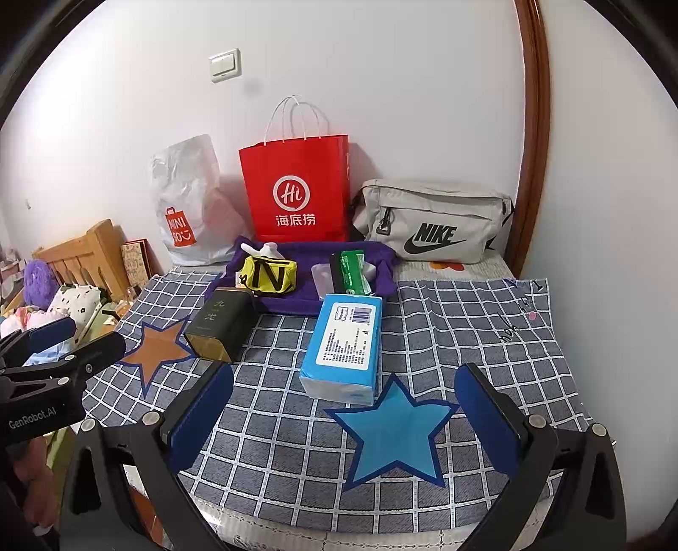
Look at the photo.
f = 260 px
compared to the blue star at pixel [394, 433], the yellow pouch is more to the left in this shot.
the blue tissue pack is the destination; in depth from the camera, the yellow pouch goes closer
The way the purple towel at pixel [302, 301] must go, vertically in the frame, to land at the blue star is down.
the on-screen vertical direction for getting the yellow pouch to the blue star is down
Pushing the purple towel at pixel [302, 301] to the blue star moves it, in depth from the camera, closer
